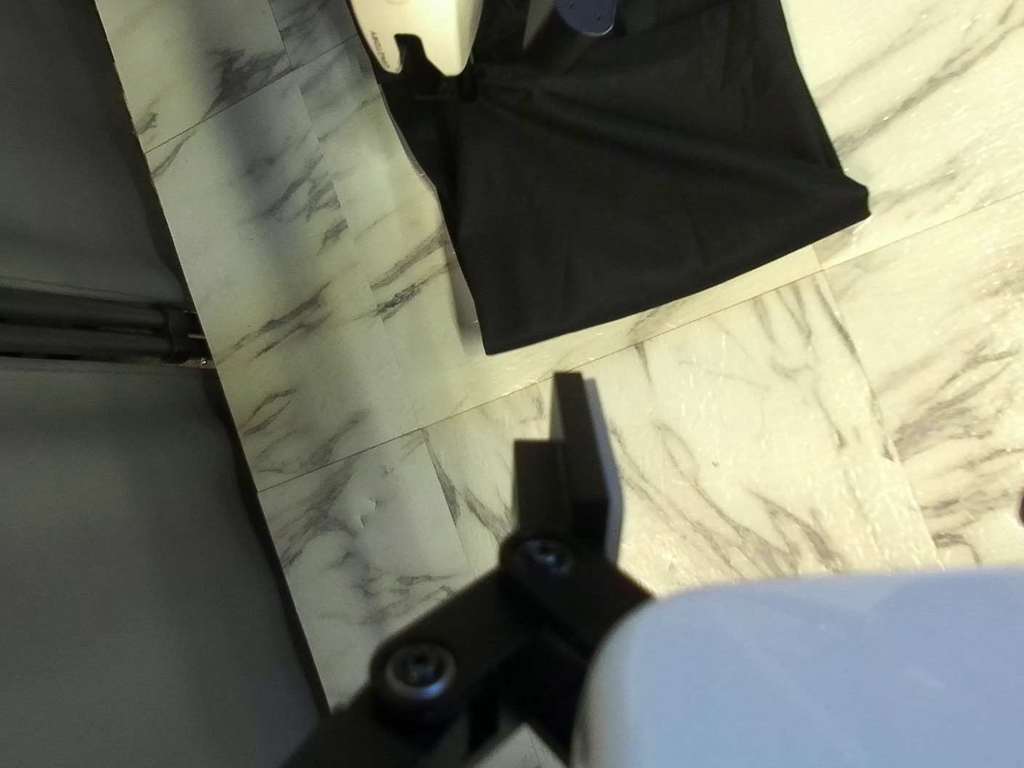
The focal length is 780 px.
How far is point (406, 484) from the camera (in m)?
0.613
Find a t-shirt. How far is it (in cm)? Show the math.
Location: (655, 204)
Opposite edges: (441, 207), (797, 63)
Apparent span = √((797 - 441)² + (207 - 63)²) = 384 px
True span ≈ 25.9 cm
Distance from the camera = focal length × true span / apparent span = 780 × 25.9 / 384 = 52.6 cm
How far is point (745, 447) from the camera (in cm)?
53.7
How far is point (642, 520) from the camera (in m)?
0.559
